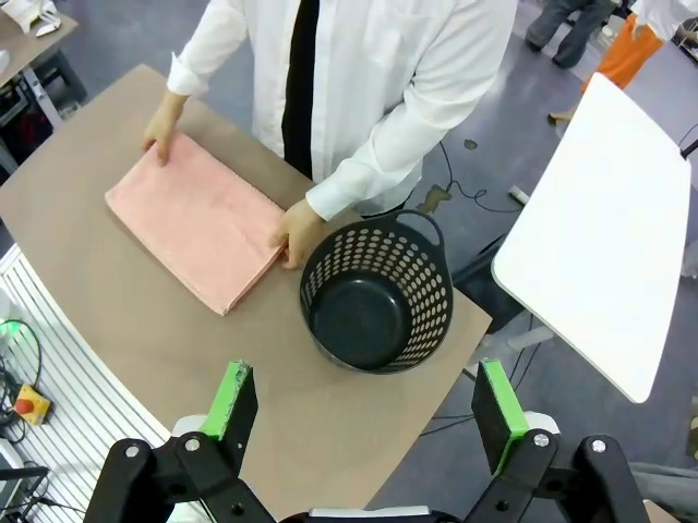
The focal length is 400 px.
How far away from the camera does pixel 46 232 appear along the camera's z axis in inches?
29.12

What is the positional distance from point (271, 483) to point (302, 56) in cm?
76.9

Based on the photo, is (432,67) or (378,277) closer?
(432,67)

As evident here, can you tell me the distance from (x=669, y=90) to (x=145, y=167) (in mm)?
4649

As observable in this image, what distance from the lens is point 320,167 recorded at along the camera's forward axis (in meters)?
0.789

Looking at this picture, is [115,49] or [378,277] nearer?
[378,277]

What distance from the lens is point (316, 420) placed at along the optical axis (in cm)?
69.7

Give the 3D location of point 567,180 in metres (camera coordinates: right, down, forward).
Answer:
(0.638, -0.259, 1.016)

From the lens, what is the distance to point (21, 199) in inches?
29.73

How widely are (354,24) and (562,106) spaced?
262.0 cm

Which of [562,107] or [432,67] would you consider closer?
[432,67]

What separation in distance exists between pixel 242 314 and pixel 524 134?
2208mm

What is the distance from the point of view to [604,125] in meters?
1.160

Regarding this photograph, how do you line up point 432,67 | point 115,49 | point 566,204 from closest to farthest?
1. point 432,67
2. point 566,204
3. point 115,49

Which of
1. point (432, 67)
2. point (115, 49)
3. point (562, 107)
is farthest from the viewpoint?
point (562, 107)

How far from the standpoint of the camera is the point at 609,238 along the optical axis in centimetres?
97.1

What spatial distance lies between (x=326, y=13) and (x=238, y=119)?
1.656 metres

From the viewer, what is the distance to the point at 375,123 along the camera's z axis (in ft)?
2.208

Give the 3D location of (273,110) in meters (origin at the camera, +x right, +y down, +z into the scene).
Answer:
(-0.159, -0.327, 0.760)

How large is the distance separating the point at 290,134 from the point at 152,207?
1.117 feet

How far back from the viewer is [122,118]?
0.875 meters

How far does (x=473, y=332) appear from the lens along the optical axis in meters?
0.803

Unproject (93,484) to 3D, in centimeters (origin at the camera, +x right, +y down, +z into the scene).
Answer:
(-60.5, 50.8, 68.4)
